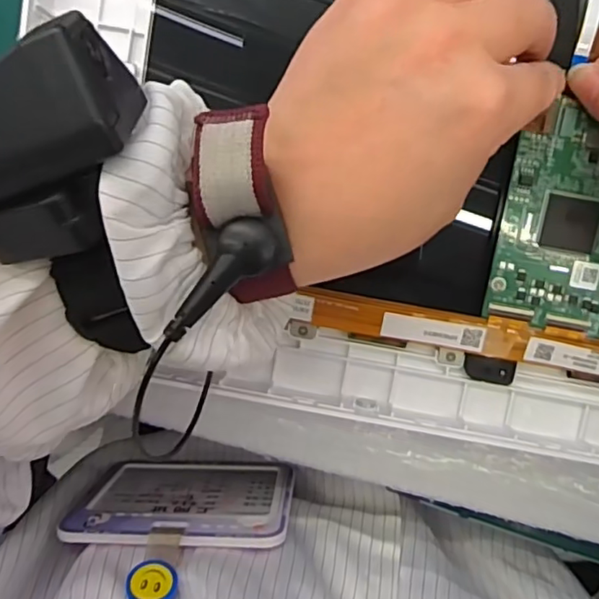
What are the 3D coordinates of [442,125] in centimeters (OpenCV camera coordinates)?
(3.8, -4.6, 15.4)

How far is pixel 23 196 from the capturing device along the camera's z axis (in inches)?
5.64

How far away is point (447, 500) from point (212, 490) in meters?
0.113

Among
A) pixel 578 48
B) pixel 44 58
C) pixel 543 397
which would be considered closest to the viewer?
pixel 44 58

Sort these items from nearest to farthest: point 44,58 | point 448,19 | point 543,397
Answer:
point 44,58 < point 448,19 < point 543,397

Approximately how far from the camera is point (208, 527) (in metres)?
0.247

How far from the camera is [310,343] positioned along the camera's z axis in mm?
237

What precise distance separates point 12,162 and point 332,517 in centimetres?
21.1

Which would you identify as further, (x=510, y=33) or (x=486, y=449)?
(x=486, y=449)

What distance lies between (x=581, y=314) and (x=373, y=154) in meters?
0.118

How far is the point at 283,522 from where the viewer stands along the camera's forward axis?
25.3cm

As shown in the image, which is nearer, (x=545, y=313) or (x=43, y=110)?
(x=43, y=110)

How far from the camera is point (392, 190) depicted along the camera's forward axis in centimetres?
16.1

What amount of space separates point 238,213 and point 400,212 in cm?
4.7

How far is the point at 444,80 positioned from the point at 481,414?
140 mm

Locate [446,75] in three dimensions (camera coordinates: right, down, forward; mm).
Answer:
(39, -59, 152)

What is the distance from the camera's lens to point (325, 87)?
0.163m

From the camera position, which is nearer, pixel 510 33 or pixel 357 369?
pixel 510 33

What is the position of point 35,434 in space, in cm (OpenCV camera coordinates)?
(-8.4, 4.3, 18.5)

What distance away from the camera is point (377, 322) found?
227 millimetres

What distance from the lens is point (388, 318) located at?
8.96 inches

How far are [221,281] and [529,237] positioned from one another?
12.7 cm

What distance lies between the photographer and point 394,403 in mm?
239
